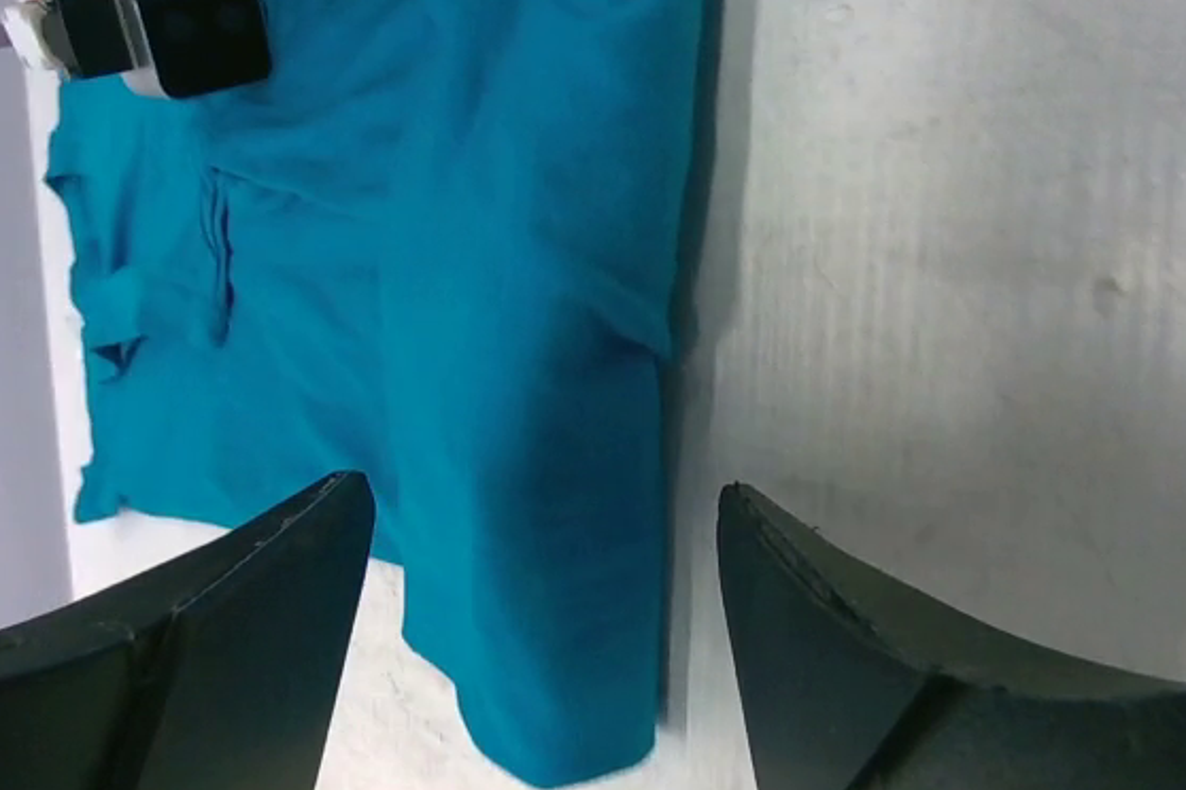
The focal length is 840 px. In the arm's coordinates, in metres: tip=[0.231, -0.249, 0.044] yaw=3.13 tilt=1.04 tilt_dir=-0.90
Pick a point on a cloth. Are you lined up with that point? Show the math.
Cloth: pixel (415, 296)
Going straight down, the gripper lands at: (541, 498)
Offset right in the image ≈ -0.032 m
Offset up in the image ≈ 0.036 m
Image right, in the arm's axes = (cos(yaw), sin(yaw)) = (cos(3.13), sin(3.13)) = (-1.000, 0.012)
Image up, in the arm's axes = (-sin(yaw), cos(yaw)) = (-0.012, -1.000)
Move = offset right × image right + offset up × image up = -0.032 × (-1.000, 0.012) + 0.036 × (-0.012, -1.000) = (0.032, -0.036) m
New position = tip + move = (0.231, -0.249) + (0.032, -0.036) = (0.263, -0.285) m
Length of the move = √(0.032² + (-0.036)²) = 0.048 m
Lined up (within 0.02 m)? 0.048 ≥ 0.02, so no
